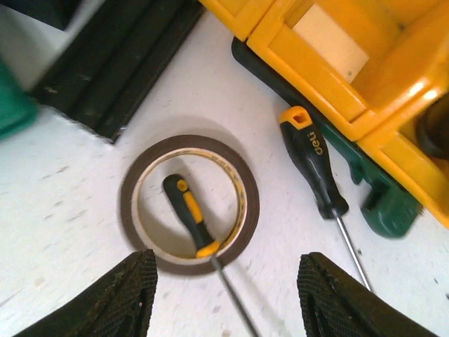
- the black-handled screwdriver @ 314,165 separation from fingertips: 14.0 cm
- the brown tape roll @ 249,210 offset from the fingertips along pointing direction: 9.7 cm
- TCP lateral offset to the small yellow-black screwdriver @ 188,214: left by 2.9 cm
- the brown tape roll @ 249,210 left-right relation to gripper: right
